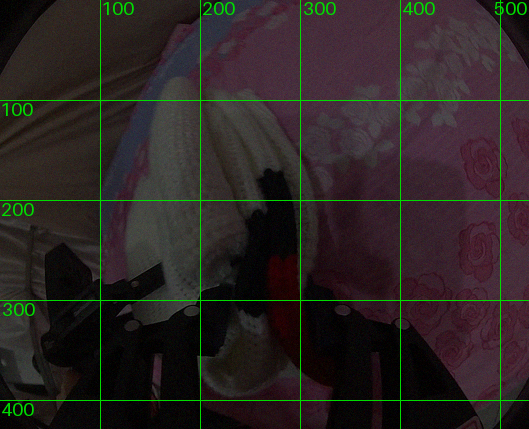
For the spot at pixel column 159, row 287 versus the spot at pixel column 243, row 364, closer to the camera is the spot at pixel column 243, row 364.
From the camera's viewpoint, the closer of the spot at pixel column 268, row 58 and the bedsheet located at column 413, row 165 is the bedsheet located at column 413, row 165.
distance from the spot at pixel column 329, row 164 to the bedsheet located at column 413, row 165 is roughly 5.6 cm
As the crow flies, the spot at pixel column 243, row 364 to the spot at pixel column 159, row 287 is 11.4 cm.
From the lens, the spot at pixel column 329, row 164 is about 12.8 cm away.
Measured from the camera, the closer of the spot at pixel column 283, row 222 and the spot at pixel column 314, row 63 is the spot at pixel column 283, row 222.
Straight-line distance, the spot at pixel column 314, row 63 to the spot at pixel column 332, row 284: 17.7 cm.
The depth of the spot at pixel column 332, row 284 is 12.3 cm.
